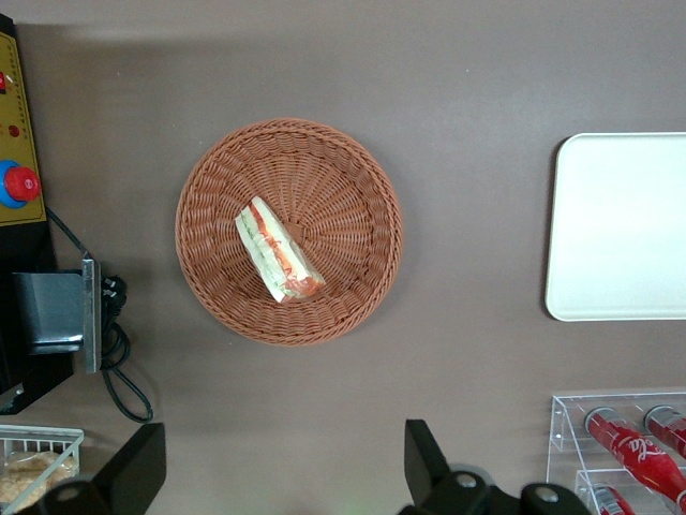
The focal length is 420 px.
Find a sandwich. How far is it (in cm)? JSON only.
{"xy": [277, 250], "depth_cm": 50.5}
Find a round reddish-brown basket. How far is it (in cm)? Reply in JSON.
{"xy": [214, 181], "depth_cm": 54.7}
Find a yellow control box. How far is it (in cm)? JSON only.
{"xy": [16, 181], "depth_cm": 51.4}
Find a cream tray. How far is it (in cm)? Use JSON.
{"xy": [623, 226], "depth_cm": 58.6}
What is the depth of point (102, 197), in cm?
57.8
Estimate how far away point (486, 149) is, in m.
0.571
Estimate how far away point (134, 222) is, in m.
0.584
